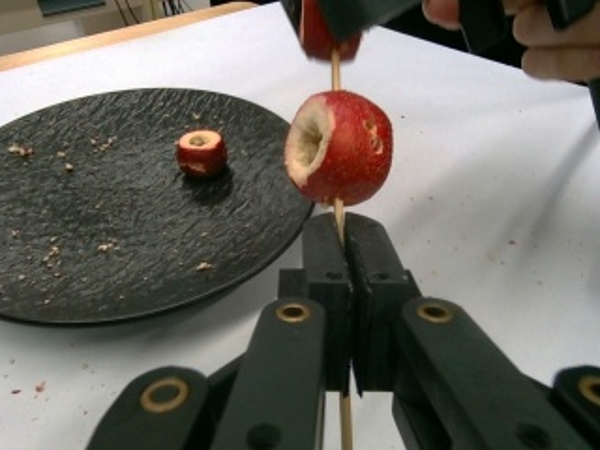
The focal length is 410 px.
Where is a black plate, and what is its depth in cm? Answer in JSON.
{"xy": [109, 240], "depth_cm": 20.9}
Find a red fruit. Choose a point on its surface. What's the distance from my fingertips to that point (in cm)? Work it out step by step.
Where the fingertips would meet: pixel (333, 252), depth ≈ 11.4 cm
Red fruit: pixel (338, 147), depth ≈ 8.7 cm
Forward = object depth - fingertip depth = 8.7 - 11.4 = -2.7 cm
Right of the fingertips ≈ -0.1 cm
Down from the fingertips ≈ -2.4 cm
Total distance = √(forward² + right² + down²) = √((-2.7)² + (-0.1)² + (-2.4)²) = 3.6 cm
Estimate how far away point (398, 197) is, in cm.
26.4
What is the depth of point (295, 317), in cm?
7.1
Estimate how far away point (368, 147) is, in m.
0.09
